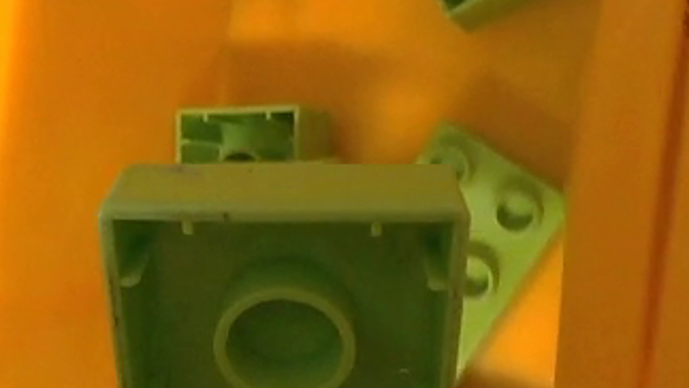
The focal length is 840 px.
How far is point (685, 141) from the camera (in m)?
0.103
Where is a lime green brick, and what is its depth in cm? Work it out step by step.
Location: (265, 131)
Edges: (178, 136), (329, 132)
Size in the image = √((329 − 178)² + (136 − 132)²) = 151 px
Actual size ≈ 3.6 cm
Distance = focal length × actual size / size in the image = 840 × 3.6 / 151 = 20.0 cm
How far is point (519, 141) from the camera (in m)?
0.184
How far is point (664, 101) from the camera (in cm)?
10.5
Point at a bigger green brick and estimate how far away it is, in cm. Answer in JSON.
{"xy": [284, 295], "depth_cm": 7.5}
